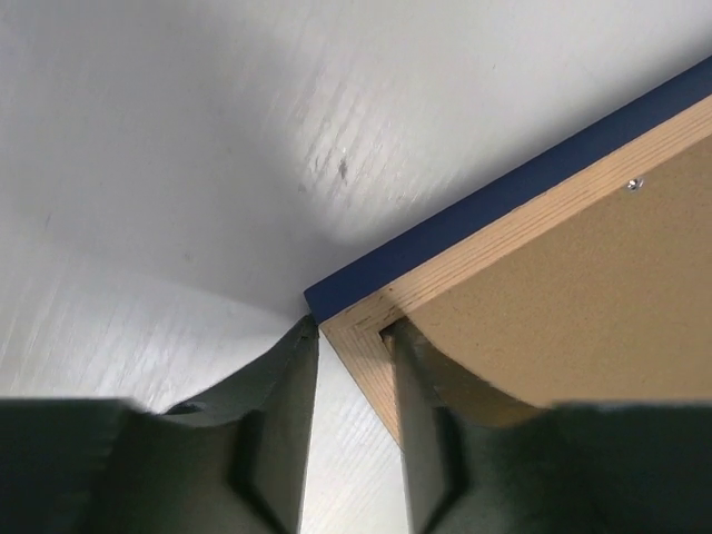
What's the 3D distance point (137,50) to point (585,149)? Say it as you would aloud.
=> Five inches.
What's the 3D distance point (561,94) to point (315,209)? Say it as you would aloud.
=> Three inches.
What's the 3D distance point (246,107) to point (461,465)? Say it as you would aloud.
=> Four inches.
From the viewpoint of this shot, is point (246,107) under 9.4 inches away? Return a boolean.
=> True
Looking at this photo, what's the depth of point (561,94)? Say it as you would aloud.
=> Five inches.
